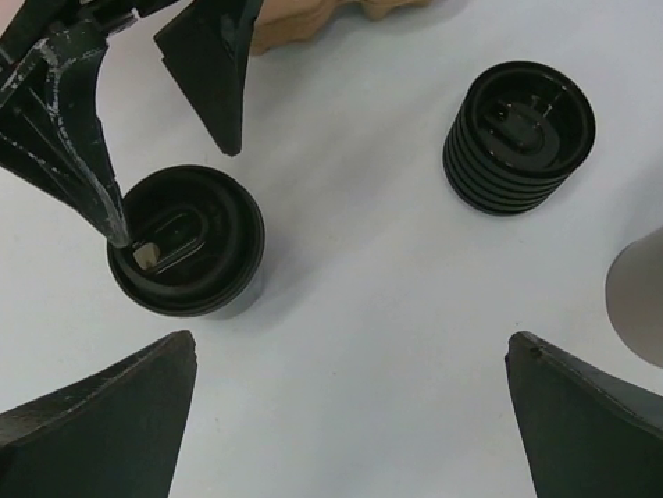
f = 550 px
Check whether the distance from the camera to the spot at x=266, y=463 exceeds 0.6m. No
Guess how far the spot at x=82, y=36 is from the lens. 19.3cm
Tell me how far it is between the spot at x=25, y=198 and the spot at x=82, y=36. 28.8cm
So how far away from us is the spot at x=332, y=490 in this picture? 36.0cm
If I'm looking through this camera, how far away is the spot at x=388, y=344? 39.0cm
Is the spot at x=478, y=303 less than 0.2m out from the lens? No
